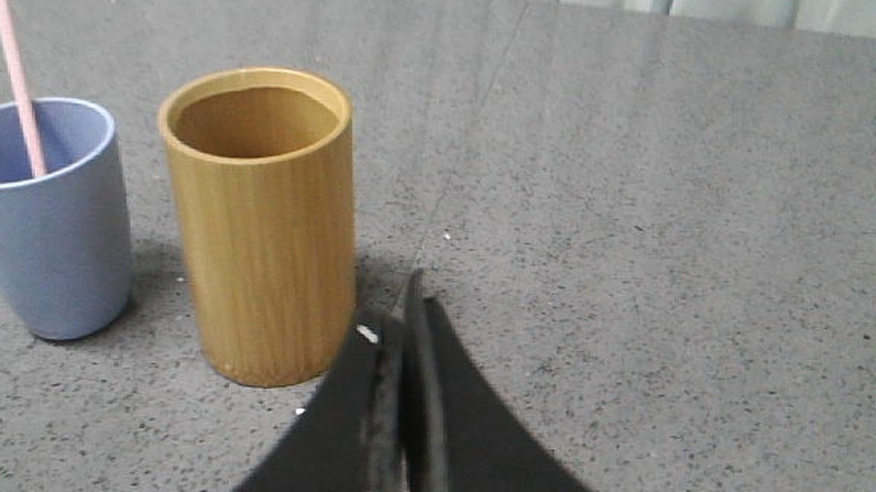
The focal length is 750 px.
Query: Let's figure out how wide the bamboo cylinder @ (261, 230) is.
[1] 7 in
[2] 14 in
[3] 3 in
[4] 1 in
Result: [3] 3 in
Query: Depth comparison between the chopstick @ (3, 26) and the bamboo cylinder @ (261, 230): which is farther?
[1] the chopstick
[2] the bamboo cylinder
Result: [1] the chopstick
Query: distance from the bamboo cylinder @ (261, 230) to the chopstick @ (3, 26)?
[1] 7 in
[2] 4 in
[3] 21 in
[4] 12 in
Result: [1] 7 in
Query: Please tell me how long the bamboo cylinder @ (261, 230) is.
[1] 6 in
[2] 11 in
[3] 3 in
[4] 21 in
Result: [1] 6 in
